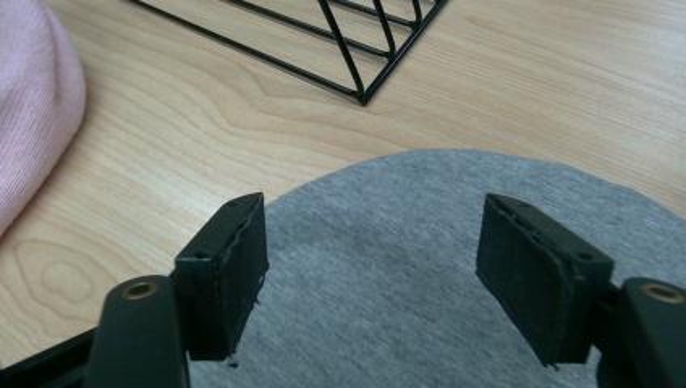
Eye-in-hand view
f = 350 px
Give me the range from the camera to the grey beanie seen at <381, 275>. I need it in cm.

About 13.0 centimeters.

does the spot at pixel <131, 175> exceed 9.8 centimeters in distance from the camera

Yes.

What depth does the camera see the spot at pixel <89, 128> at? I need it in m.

About 0.177 meters.

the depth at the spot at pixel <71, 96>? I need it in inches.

About 7.1 inches.

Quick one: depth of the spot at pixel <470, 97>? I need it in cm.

About 17.7 centimeters.

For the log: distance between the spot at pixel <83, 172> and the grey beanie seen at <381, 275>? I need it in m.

About 0.145 meters.

